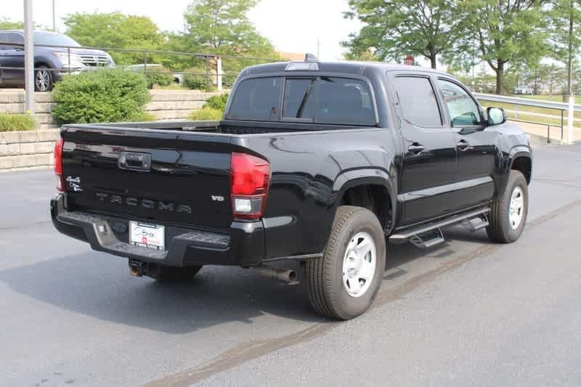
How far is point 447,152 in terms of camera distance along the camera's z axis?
6.54m

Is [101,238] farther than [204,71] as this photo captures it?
No

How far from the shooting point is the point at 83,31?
50938mm

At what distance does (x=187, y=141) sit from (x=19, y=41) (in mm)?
17178

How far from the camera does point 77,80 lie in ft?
55.6

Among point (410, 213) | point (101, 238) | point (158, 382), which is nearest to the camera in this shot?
point (158, 382)

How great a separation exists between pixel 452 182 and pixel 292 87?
1.74 meters

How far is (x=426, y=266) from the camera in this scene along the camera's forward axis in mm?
7008

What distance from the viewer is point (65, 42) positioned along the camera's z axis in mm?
19797

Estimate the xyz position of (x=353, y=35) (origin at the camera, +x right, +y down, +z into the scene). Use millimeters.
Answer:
(3267, -8233, 37219)

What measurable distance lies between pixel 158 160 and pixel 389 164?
6.15ft

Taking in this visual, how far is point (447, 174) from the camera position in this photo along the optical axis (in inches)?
260

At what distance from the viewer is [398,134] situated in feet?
19.3

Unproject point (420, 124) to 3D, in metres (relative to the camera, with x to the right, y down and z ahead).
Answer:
(1.15, -0.61, 6.30)

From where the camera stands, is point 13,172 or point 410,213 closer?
point 410,213

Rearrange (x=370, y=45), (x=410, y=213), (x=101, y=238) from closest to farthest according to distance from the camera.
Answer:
(x=101, y=238)
(x=410, y=213)
(x=370, y=45)

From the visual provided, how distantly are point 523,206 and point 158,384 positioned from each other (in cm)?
554

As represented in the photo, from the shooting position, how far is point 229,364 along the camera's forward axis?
14.6 ft

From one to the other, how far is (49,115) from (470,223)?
12.5m

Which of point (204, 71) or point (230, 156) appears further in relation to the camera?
point (204, 71)

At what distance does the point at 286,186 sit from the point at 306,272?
749 millimetres

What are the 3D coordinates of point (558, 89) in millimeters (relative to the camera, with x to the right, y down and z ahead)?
(27296, -10592, 73000)

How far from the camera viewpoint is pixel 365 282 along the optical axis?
18.0 feet
